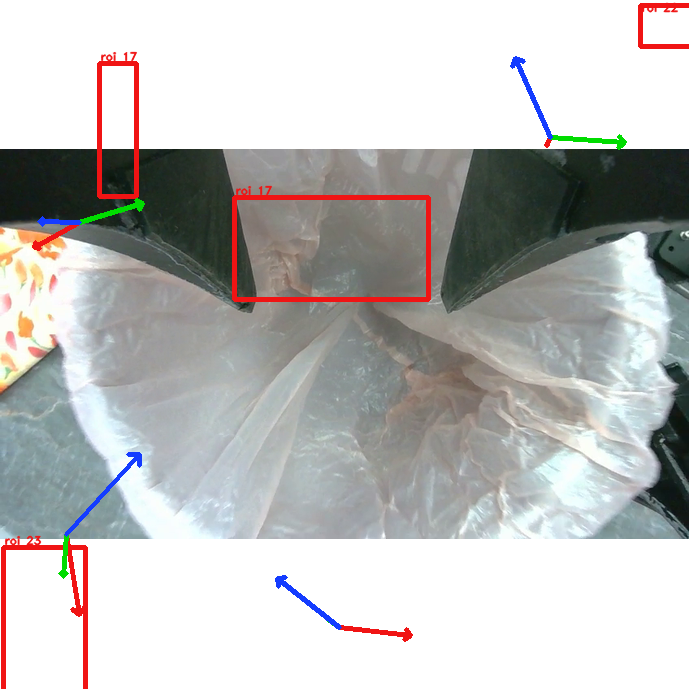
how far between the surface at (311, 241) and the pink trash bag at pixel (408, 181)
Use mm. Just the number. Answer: 102
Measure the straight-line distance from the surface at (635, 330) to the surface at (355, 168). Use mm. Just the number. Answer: 166
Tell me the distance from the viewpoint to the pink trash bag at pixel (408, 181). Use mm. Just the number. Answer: 228
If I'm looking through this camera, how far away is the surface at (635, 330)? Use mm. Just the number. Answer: 143
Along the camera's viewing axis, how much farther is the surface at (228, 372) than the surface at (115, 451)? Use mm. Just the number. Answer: 85
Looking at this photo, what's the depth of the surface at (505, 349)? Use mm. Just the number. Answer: 186
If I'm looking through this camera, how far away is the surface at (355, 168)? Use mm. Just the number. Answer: 211
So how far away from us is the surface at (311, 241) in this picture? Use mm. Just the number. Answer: 300
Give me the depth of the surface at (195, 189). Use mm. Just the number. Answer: 93
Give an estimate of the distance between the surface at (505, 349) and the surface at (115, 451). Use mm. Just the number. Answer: 193
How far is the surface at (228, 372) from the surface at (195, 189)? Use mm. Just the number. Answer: 161
